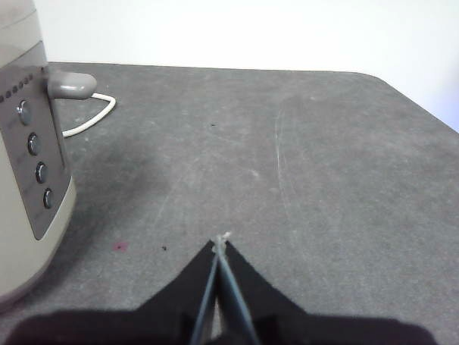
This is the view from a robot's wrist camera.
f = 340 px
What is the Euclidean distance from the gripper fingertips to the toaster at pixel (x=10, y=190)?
Approximately 13.4 cm.
